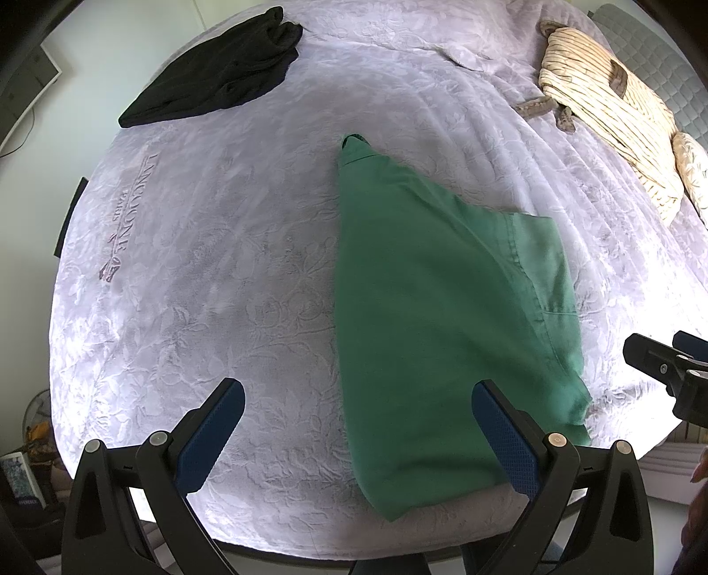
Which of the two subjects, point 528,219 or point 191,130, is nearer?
point 528,219

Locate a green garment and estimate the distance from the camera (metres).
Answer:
(434, 319), 0.214 metres

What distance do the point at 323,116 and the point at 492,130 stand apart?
0.274m

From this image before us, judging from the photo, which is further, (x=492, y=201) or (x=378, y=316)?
(x=492, y=201)

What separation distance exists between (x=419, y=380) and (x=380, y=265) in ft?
0.328

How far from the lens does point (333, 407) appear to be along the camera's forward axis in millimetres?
241

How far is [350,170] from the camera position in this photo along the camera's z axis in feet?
0.852

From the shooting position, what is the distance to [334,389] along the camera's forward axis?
24.6 centimetres

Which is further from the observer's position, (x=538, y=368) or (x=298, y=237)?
(x=298, y=237)

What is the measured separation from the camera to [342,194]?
0.842ft

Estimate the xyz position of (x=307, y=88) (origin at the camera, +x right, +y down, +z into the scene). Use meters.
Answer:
(-0.090, -0.389, 0.381)

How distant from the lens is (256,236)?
0.971 feet

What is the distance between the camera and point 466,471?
0.573 feet

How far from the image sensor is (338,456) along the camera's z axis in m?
0.227

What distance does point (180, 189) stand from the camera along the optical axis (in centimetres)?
32.8

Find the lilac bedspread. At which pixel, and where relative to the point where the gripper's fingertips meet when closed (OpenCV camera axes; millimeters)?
(221, 266), offset (-156, -75, 157)

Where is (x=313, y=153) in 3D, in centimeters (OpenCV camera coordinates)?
(-5.8, -19.9, 32.7)

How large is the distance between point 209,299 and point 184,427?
0.789 feet

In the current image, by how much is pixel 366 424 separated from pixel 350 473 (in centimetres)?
7.8

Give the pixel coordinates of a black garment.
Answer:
[217, 71]
